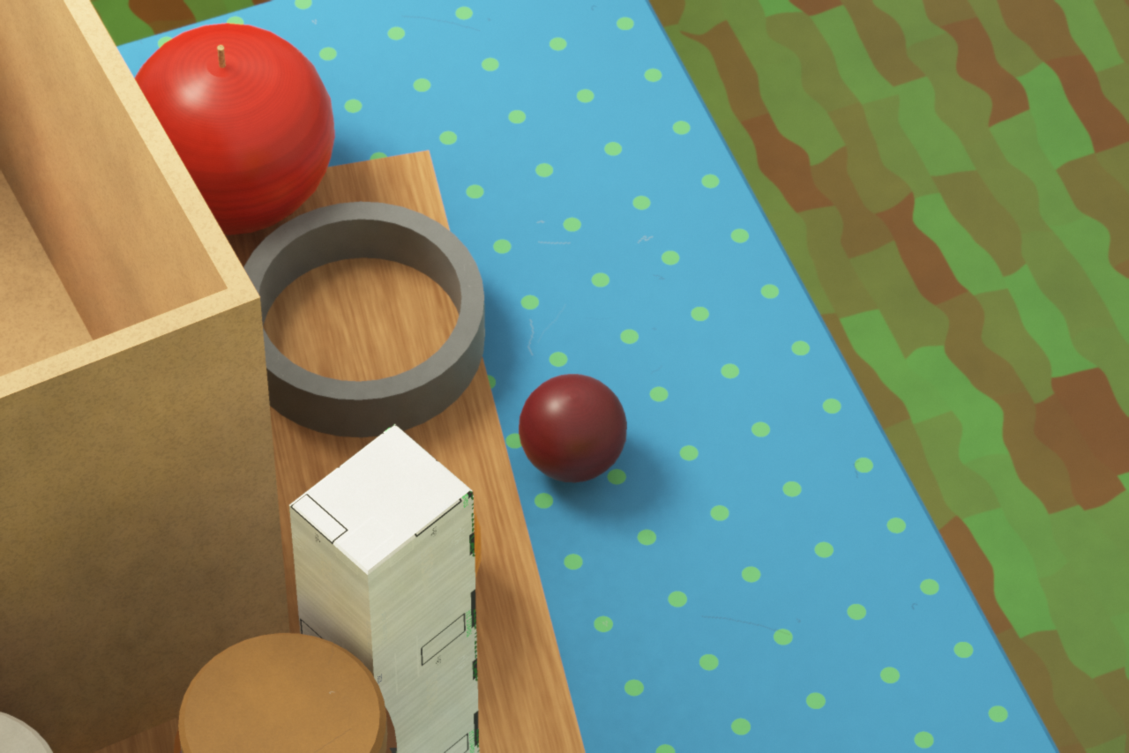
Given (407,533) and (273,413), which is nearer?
(407,533)

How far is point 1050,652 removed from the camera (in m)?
2.284

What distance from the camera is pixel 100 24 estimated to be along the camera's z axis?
4.565ft

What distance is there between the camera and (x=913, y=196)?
247.1 centimetres

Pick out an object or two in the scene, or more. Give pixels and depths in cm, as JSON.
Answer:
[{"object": "ball", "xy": [572, 428], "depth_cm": 152.2}]

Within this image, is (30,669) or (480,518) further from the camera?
(480,518)

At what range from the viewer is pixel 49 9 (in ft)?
4.674

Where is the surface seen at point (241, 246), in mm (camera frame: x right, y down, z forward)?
(-124, -50, 1615)

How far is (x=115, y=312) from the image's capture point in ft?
4.987

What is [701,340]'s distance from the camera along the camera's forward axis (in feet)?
5.217

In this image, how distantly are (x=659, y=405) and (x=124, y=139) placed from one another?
272 mm

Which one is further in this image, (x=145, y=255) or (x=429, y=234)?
(x=429, y=234)

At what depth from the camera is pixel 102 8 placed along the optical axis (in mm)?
2554

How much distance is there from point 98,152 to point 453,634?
0.710 feet

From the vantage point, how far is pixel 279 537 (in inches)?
56.45

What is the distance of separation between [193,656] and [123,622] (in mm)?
45

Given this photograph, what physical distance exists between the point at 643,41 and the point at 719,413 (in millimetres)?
184

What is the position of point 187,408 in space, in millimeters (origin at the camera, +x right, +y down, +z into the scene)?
(-121, 10, 1352)
